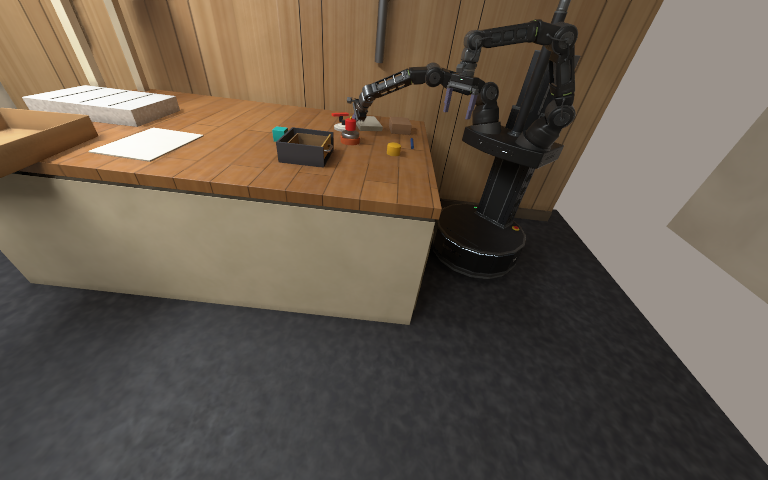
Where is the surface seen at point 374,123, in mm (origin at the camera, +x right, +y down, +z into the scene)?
(-59, -725, 1774)

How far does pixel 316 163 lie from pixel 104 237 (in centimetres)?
100.4

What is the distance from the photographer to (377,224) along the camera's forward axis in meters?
1.142

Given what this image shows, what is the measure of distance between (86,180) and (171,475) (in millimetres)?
1124

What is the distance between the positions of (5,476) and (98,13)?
2.497 metres

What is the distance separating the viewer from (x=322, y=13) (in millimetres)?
1780

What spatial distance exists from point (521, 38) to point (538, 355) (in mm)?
1427

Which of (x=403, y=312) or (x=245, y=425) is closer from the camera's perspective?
(x=245, y=425)

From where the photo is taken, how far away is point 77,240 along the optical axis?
1290 mm

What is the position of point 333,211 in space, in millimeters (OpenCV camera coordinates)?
(-198, -112, 1117)

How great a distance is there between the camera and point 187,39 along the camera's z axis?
1.904m

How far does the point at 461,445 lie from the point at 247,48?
2.544m

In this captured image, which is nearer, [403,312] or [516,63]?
[403,312]

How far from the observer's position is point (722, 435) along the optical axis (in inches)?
48.22

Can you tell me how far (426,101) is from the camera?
2.046 m

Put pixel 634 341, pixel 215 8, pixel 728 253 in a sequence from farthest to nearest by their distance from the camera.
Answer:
pixel 728 253 → pixel 215 8 → pixel 634 341

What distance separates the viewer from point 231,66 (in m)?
1.985

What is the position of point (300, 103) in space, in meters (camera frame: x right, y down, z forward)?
(-0.616, -1.008, 2.103)

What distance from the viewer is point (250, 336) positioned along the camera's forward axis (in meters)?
1.374

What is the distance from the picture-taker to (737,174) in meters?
2.195

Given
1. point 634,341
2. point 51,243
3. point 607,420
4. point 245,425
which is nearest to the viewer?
point 245,425

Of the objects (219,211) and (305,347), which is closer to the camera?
(219,211)

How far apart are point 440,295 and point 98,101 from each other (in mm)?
2062
